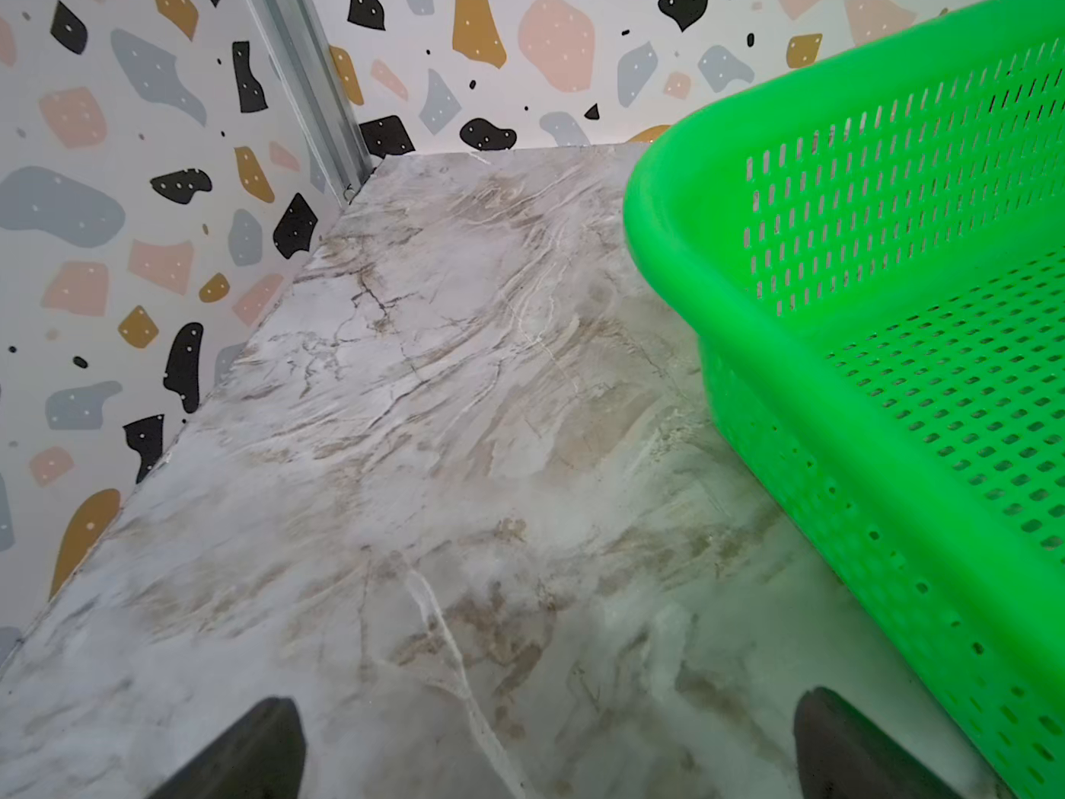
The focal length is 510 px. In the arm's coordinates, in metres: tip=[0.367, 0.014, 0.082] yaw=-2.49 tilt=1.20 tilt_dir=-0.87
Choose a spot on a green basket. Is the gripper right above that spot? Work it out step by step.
Green basket: pixel (958, 239)
Where the gripper would land: (576, 790)
Gap right in the picture ≈ 0.190 m
Gap up in the picture ≈ 0.196 m
Picture right, in the arm's axes = (cos(yaw), sin(yaw)) = (cos(-2.49), sin(-2.49)) = (-0.795, -0.606)
Picture up, in the arm's axes = (-sin(yaw), cos(yaw)) = (0.606, -0.795)
Move = gap right · picture right + gap up · picture up = 0.190 · (-0.795, -0.606) + 0.196 · (0.606, -0.795) = (-0.032, -0.271) m
Target = tip + move = (0.367, 0.014) + (-0.032, -0.271) = (0.335, -0.257) m
Distance to move = √((-0.032)² + (-0.271)²) = 0.273 m
Lined up (within 0.02 m)? 0.273 ≥ 0.02, so no
